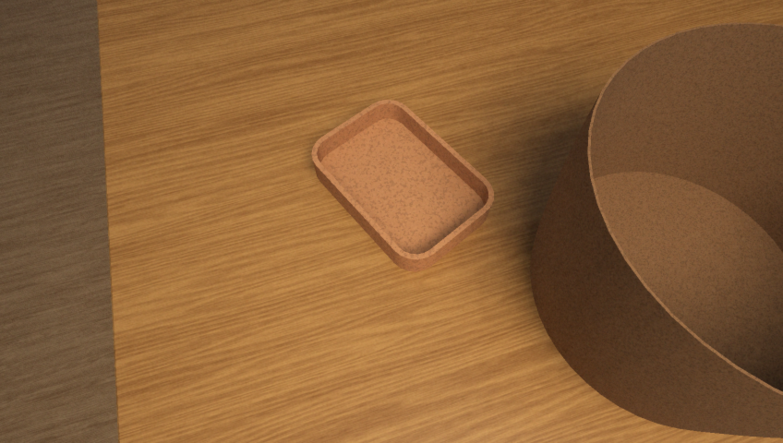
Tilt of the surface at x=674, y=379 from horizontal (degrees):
88°
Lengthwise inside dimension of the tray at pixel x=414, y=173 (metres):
0.14 metres
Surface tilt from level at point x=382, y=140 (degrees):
0°
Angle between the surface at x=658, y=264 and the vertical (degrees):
90°
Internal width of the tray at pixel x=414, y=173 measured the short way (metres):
0.09 metres
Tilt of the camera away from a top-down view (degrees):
27°
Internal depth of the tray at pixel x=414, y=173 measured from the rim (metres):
0.02 metres
